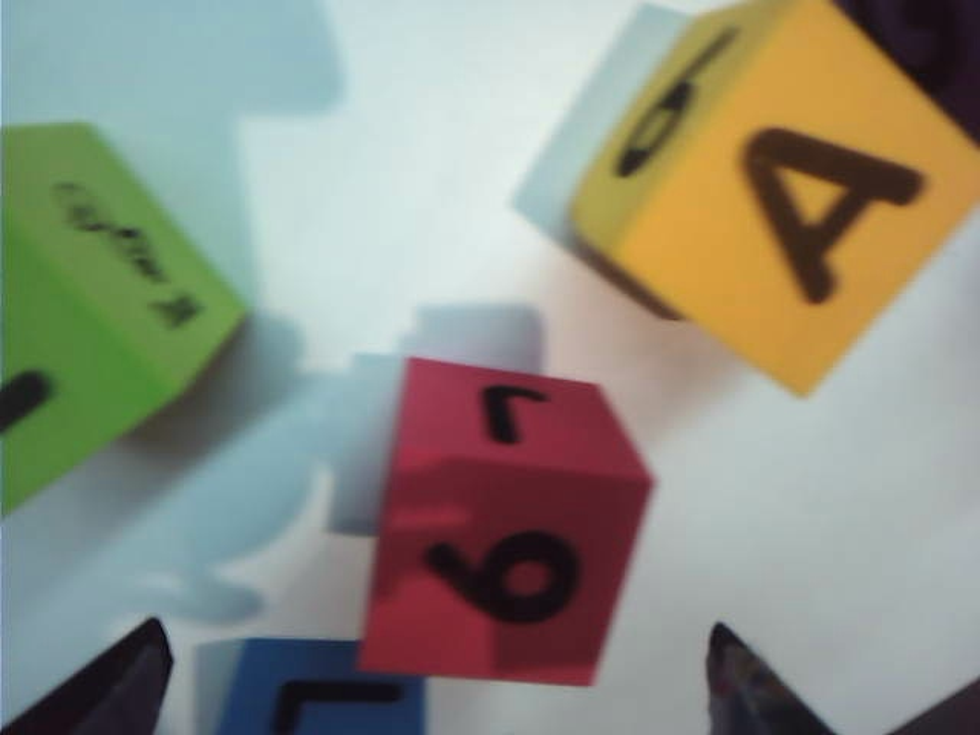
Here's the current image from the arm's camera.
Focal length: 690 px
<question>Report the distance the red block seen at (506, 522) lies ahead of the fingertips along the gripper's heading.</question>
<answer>Roughly 32 mm ahead of the tips.</answer>
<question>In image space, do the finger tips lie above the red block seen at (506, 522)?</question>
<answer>No.</answer>
